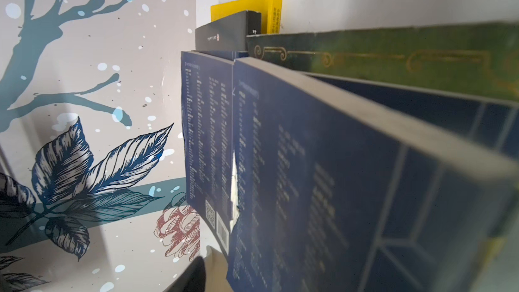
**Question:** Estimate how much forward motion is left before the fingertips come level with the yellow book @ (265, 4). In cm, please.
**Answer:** roughly 15.1 cm

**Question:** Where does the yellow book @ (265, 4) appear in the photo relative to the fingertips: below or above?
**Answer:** above

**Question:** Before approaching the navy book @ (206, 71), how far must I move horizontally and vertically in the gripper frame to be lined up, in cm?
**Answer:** 5.6 cm left and 6.1 cm up

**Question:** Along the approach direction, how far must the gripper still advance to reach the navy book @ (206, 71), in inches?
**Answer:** roughly 4.6 in

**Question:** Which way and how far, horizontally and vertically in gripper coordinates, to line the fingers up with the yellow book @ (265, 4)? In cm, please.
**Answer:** 0.9 cm left and 10.7 cm up

